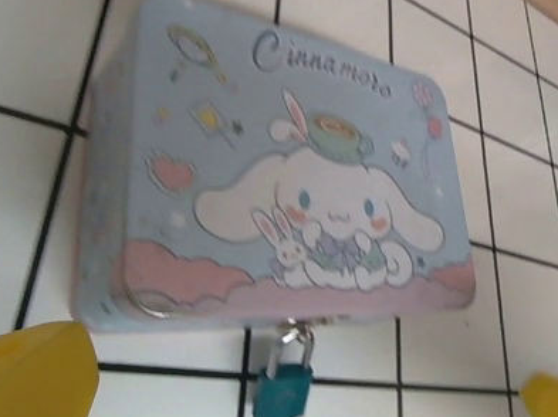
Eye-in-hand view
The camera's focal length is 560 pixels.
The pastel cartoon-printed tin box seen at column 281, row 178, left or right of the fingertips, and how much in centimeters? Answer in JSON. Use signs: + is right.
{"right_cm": -3.5}

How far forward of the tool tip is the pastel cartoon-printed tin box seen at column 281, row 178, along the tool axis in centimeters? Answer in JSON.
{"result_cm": 13.1}

